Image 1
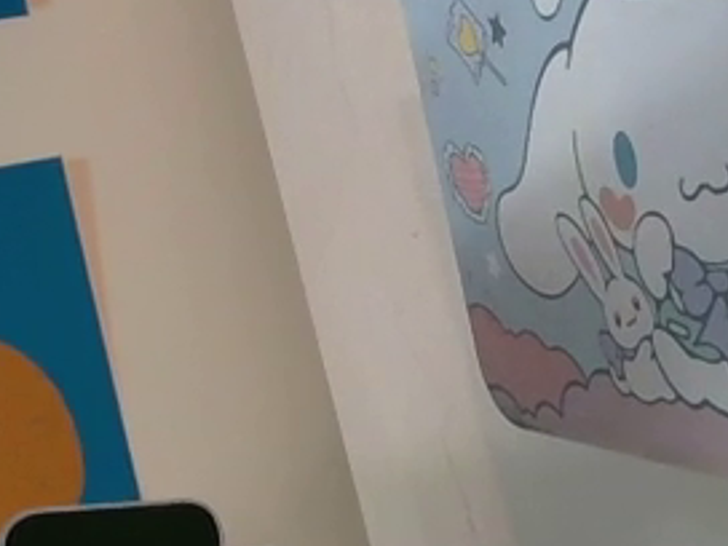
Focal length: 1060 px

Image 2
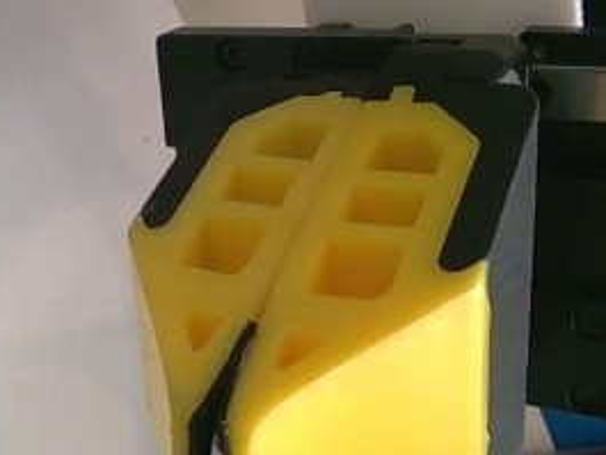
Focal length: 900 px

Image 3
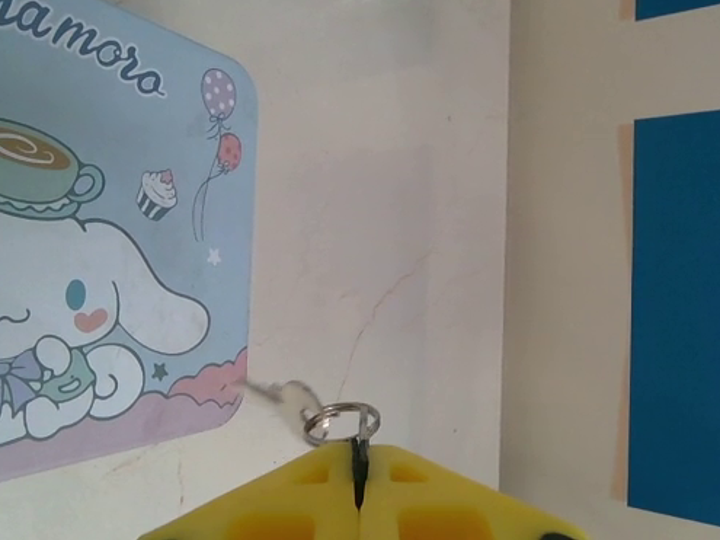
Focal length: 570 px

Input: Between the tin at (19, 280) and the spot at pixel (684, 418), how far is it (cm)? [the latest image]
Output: 63.7 centimetres
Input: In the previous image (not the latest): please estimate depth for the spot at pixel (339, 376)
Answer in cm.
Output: 10.5 centimetres
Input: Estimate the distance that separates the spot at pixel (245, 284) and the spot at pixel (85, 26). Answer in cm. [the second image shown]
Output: 42.5 centimetres
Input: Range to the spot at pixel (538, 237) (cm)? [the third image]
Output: 68.2 centimetres
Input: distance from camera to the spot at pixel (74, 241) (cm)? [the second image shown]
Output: 44.6 centimetres
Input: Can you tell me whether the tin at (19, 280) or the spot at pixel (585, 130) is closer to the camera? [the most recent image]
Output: the tin at (19, 280)
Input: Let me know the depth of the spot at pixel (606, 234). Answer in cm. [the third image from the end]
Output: 16.0 centimetres
